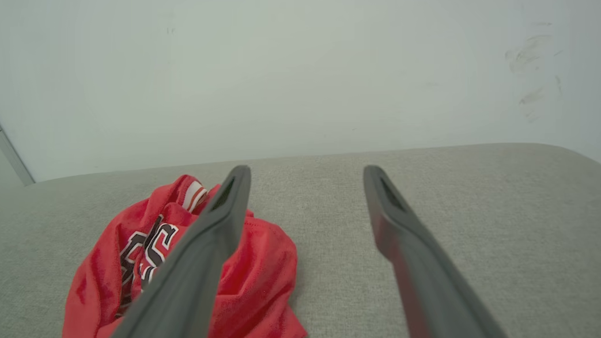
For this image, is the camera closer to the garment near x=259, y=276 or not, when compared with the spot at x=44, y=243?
yes

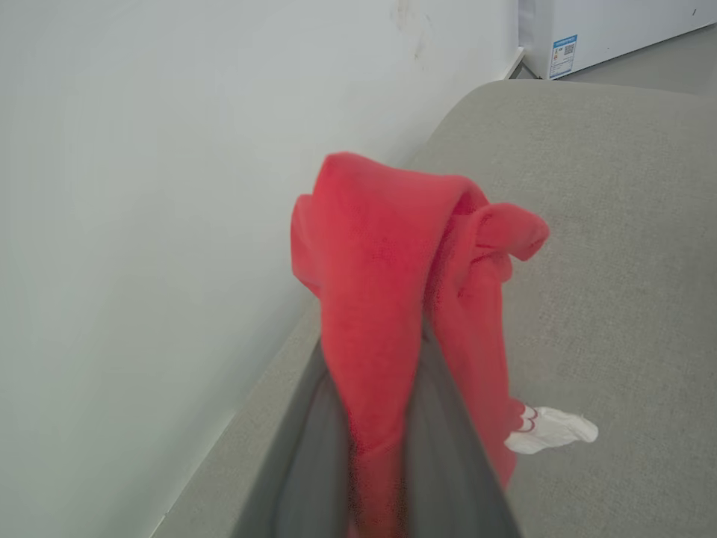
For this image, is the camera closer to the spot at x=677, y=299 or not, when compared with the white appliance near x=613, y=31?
yes

